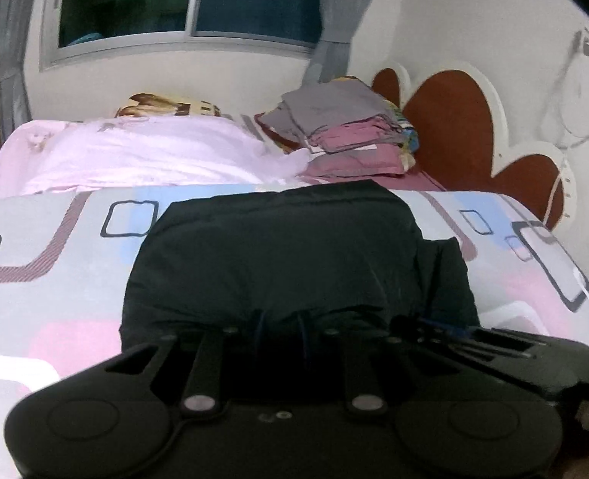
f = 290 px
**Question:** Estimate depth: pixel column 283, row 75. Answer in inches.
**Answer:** 52.2

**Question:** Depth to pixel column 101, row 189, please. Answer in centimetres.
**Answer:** 32.8

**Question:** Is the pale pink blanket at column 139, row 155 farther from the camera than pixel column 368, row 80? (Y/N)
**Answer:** N.

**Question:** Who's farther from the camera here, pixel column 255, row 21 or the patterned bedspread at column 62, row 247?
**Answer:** pixel column 255, row 21

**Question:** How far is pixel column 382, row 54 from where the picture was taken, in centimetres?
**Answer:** 133.6

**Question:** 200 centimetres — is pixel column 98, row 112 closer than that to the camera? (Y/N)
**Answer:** Y.

